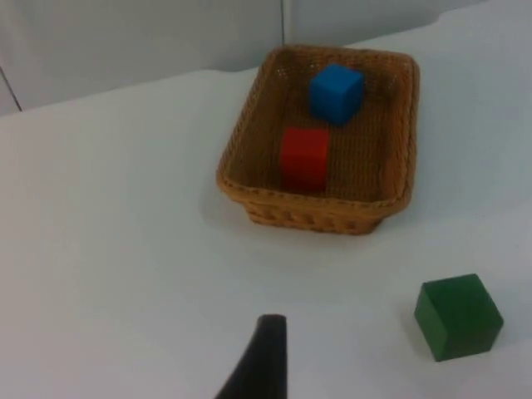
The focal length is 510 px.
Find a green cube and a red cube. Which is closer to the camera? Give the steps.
Green cube: at (459, 319), depth ~ 41.1 cm
Red cube: at (303, 145), depth ~ 54.4 cm
Compare the depths: 41.1 < 54.4
Closer: green cube
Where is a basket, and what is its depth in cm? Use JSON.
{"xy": [371, 150], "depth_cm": 61.6}
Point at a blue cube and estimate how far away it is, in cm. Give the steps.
Location: (337, 87)
Endpoints: (333, 123), (338, 64)
Size in pixels = sqrt((338 - 333)**2 + (123 - 64)**2) = 59 px
Actual size ~ 7.4 cm
Depth = focal length * actual size / size in pixels = 510 * 7.4 / 59 = 64.0 cm
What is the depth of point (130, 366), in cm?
44.9
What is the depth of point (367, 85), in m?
0.68
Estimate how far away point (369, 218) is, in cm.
47.4
